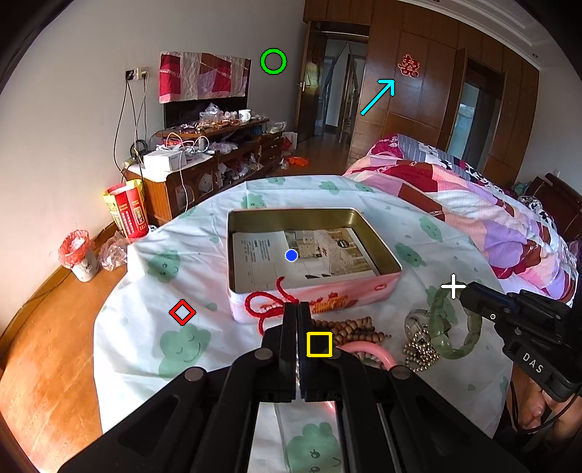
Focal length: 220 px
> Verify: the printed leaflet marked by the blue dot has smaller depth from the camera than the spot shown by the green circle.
yep
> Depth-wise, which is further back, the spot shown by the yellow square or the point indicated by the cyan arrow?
the point indicated by the cyan arrow
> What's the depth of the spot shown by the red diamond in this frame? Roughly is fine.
201 mm
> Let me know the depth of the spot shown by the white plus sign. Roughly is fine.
154 mm
